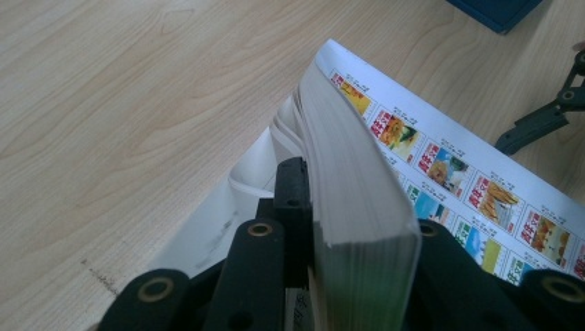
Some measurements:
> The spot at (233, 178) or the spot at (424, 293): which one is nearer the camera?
the spot at (424, 293)
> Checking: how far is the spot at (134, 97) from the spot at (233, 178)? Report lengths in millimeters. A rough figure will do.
86 mm
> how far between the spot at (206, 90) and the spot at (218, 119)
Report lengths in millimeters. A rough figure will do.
23 mm
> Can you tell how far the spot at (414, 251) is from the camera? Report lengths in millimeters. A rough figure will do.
67 mm
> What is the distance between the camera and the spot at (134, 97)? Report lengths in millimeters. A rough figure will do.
193 mm
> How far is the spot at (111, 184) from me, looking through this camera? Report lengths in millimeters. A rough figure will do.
174 mm
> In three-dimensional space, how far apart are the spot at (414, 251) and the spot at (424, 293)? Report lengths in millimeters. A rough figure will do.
10 mm
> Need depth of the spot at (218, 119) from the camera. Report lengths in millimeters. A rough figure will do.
195 mm
